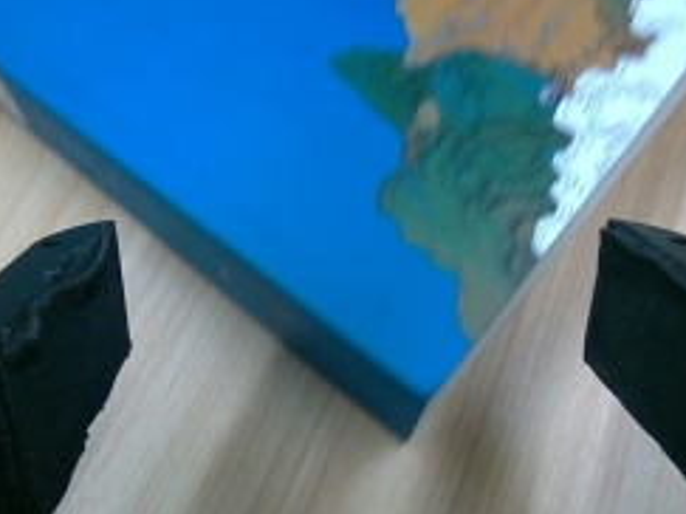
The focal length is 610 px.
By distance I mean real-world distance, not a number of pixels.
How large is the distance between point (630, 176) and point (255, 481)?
0.377 ft

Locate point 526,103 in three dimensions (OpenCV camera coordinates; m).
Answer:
(0.036, -0.030, 0.123)

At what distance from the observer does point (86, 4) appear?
140mm

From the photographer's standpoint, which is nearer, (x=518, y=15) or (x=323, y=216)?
(x=323, y=216)

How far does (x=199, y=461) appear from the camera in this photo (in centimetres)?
12.0

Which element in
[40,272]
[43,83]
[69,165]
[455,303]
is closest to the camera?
[40,272]

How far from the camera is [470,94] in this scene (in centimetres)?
12.4

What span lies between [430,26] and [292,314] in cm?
6.9

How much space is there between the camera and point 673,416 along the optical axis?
7.6cm

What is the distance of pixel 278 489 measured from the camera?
11.8cm

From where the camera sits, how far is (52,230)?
0.146 metres

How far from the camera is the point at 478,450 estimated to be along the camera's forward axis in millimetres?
122

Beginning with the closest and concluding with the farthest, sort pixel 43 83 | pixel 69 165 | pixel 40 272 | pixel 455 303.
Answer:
pixel 40 272 < pixel 455 303 < pixel 43 83 < pixel 69 165

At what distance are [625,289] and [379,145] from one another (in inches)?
2.12

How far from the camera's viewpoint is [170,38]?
134mm

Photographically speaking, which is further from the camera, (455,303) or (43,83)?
(43,83)

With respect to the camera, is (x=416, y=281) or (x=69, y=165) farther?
(x=69, y=165)

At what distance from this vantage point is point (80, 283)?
0.268 ft

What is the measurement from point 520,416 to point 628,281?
0.052 metres

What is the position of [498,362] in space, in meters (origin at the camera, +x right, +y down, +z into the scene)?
(0.033, 0.022, 0.130)

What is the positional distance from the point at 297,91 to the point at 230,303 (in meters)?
0.048

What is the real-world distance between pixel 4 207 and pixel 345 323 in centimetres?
9.9

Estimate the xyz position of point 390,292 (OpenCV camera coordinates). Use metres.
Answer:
(0.008, 0.006, 0.105)
